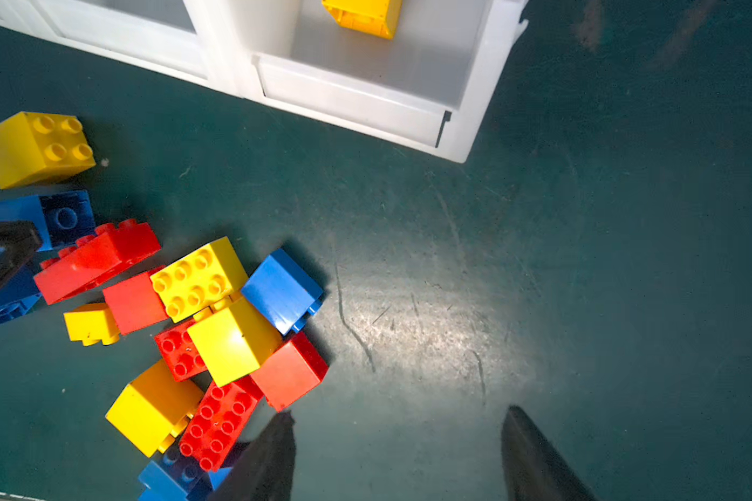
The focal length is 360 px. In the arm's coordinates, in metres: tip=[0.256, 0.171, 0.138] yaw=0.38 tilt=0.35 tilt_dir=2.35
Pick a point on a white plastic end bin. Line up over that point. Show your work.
White plastic end bin: pixel (393, 96)
Going straight down, the gripper lands at: (418, 294)
Gap right in the picture ~ -0.011 m
Gap up in the picture ~ 0.100 m
Picture right, in the arm's axes = (cos(yaw), sin(yaw)) = (cos(0.38), sin(0.38)) = (0.929, 0.371)
Picture up, in the arm's axes = (-sin(yaw), cos(yaw)) = (-0.371, 0.929)
Move = gap right * picture right + gap up * picture up = -0.011 * (0.929, 0.371) + 0.100 * (-0.371, 0.929) = (-0.047, 0.089) m
Target = tip + move = (0.256, 0.171) + (-0.047, 0.089) = (0.209, 0.260) m
Length of the move = sqrt((-0.047)**2 + 0.089**2) = 0.101 m
Already lined up (within 0.02 m)? 0.101 >= 0.02, so no
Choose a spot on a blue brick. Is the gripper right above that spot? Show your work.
Blue brick: pixel (12, 303)
Going straight down, the gripper lands at: (418, 294)
Gap right in the picture ~ -0.273 m
Gap up in the picture ~ -0.014 m
Picture right, in the arm's axes = (cos(yaw), sin(yaw)) = (cos(0.38), sin(0.38)) = (0.929, 0.371)
Picture up, in the arm's axes = (-sin(yaw), cos(yaw)) = (-0.371, 0.929)
Move = gap right * picture right + gap up * picture up = -0.273 * (0.929, 0.371) + (-0.014) * (-0.371, 0.929) = (-0.248, -0.114) m
Target = tip + move = (0.256, 0.171) + (-0.248, -0.114) = (0.008, 0.057) m
Length of the move = sqrt((-0.248)**2 + (-0.114)**2) = 0.273 m
Lined up (within 0.02 m)? 0.273 >= 0.02, so no
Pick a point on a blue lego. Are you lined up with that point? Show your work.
Blue lego: pixel (281, 292)
Going straight down, the gripper lands at: (418, 294)
Gap right in the picture ~ -0.082 m
Gap up in the picture ~ 0.002 m
Picture right, in the arm's axes = (cos(yaw), sin(yaw)) = (cos(0.38), sin(0.38)) = (0.929, 0.371)
Picture up, in the arm's axes = (-sin(yaw), cos(yaw)) = (-0.371, 0.929)
Move = gap right * picture right + gap up * picture up = -0.082 * (0.929, 0.371) + 0.002 * (-0.371, 0.929) = (-0.077, -0.029) m
Target = tip + move = (0.256, 0.171) + (-0.077, -0.029) = (0.179, 0.142) m
Length of the move = sqrt((-0.077)**2 + (-0.029)**2) = 0.082 m
Lined up (within 0.02 m)? 0.082 >= 0.02, so no
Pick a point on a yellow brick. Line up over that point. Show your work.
Yellow brick: pixel (33, 148)
Going straight down, the gripper lands at: (418, 294)
Gap right in the picture ~ -0.226 m
Gap up in the picture ~ 0.081 m
Picture right, in the arm's axes = (cos(yaw), sin(yaw)) = (cos(0.38), sin(0.38)) = (0.929, 0.371)
Picture up, in the arm's axes = (-sin(yaw), cos(yaw)) = (-0.371, 0.929)
Move = gap right * picture right + gap up * picture up = -0.226 * (0.929, 0.371) + 0.081 * (-0.371, 0.929) = (-0.240, -0.009) m
Target = tip + move = (0.256, 0.171) + (-0.240, -0.009) = (0.016, 0.162) m
Length of the move = sqrt((-0.240)**2 + (-0.009)**2) = 0.240 m
Already lined up (within 0.02 m)? 0.240 >= 0.02, so no
